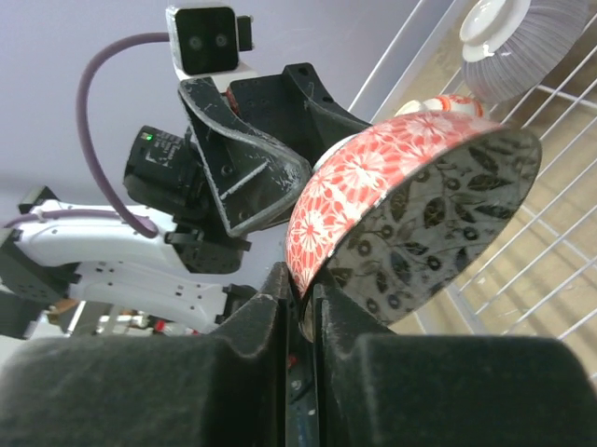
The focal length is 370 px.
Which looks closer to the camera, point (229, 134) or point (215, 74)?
point (229, 134)

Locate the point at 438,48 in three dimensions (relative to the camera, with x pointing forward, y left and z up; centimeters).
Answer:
(58.0, -21.4, 28.7)

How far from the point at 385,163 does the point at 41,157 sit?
781mm

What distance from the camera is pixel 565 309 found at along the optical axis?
0.270 m

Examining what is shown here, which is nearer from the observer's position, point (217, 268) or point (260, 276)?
point (217, 268)

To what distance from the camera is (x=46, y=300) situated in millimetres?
460

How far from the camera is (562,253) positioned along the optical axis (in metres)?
0.287

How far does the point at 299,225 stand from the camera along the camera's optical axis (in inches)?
5.00

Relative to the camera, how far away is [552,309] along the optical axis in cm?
27.8

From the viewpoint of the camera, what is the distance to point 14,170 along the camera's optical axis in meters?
0.691

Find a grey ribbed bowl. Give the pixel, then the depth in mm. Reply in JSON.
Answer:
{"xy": [519, 42], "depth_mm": 305}

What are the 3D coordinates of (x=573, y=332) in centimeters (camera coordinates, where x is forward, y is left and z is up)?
(26.0, -19.3, -7.5)

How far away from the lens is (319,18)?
1.966 feet

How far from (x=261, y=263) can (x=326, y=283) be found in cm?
77.8

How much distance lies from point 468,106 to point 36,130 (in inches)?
28.05

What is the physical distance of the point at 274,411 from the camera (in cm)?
6.5

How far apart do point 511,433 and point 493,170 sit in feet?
0.478
